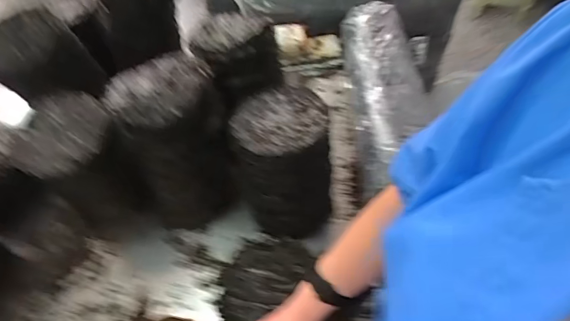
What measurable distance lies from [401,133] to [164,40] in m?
0.74

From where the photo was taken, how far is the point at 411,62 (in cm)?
114.2

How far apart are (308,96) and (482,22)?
203.3 centimetres

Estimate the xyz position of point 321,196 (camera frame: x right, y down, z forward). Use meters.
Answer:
(0.079, 0.078, 0.854)

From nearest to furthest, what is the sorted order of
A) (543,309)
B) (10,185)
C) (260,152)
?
(543,309)
(260,152)
(10,185)

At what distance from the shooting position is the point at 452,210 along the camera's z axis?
313 millimetres

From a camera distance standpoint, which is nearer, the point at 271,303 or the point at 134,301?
the point at 271,303

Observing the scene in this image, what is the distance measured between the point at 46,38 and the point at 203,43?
383 mm

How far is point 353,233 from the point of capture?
539 millimetres

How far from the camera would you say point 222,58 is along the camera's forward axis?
87.6cm

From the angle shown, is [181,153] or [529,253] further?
[181,153]

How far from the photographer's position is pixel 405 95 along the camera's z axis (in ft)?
3.41

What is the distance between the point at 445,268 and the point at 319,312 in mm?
269

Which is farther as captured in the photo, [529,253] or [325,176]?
[325,176]

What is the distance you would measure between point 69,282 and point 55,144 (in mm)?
330

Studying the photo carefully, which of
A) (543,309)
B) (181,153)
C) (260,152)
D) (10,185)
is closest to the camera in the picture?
(543,309)

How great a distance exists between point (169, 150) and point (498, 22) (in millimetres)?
2308

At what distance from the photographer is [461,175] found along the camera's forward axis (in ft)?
1.12

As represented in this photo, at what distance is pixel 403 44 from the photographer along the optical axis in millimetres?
1159

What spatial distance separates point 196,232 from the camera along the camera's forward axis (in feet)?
3.23

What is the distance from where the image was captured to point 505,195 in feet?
0.88

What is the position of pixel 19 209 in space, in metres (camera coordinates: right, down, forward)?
(-0.707, 0.131, 1.057)

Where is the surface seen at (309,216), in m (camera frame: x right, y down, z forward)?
(0.053, 0.123, 0.867)
